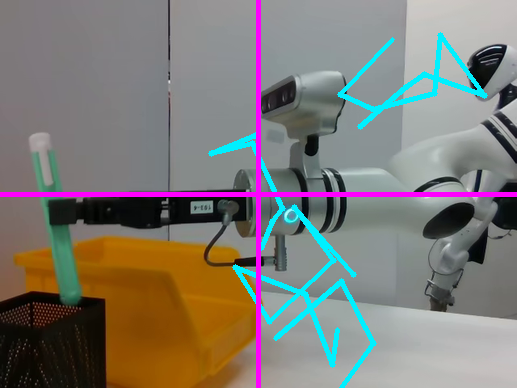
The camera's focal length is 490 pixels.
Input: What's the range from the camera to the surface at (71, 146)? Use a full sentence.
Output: Relative to the camera, the surface at (71, 146) sits at a depth of 649 mm.
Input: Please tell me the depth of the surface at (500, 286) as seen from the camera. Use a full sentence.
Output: Seen from the camera, the surface at (500, 286) lies at a depth of 2385 mm.
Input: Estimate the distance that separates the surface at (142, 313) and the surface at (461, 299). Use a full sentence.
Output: The surface at (461, 299) lies at a distance from the surface at (142, 313) of about 2318 mm.
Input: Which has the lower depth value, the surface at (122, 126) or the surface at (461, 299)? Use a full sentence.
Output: Looking at the surface at (122, 126) and the surface at (461, 299), the camera sits closer to the surface at (122, 126).
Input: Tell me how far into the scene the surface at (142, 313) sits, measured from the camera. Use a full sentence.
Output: Measured from the camera, the surface at (142, 313) is 449 mm away.
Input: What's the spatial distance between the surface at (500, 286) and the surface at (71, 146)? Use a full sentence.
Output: The actual distance between the surface at (500, 286) and the surface at (71, 146) is close to 2300 mm.
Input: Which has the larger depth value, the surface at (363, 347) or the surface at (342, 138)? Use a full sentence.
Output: When the surface at (363, 347) and the surface at (342, 138) are compared by camera distance, the farther is the surface at (342, 138).
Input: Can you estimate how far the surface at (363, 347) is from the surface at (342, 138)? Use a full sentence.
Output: The surface at (342, 138) and the surface at (363, 347) sit about 348 mm from each other.
